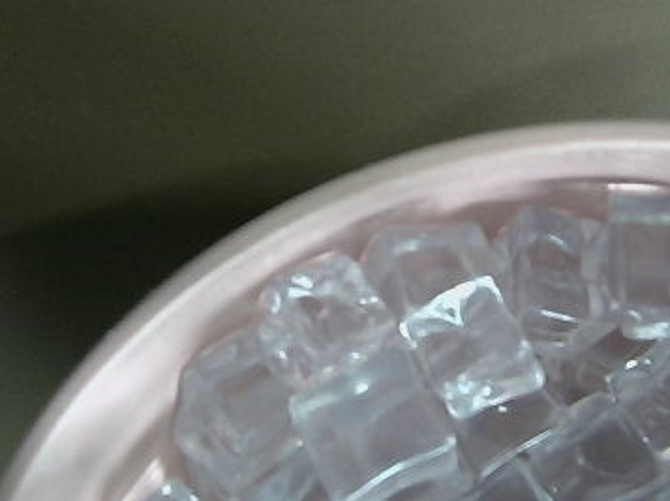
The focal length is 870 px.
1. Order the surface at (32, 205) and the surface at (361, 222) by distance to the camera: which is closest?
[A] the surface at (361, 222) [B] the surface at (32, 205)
A
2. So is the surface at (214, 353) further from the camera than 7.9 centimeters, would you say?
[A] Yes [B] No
A
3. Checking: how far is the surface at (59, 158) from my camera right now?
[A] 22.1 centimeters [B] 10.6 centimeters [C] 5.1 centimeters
A
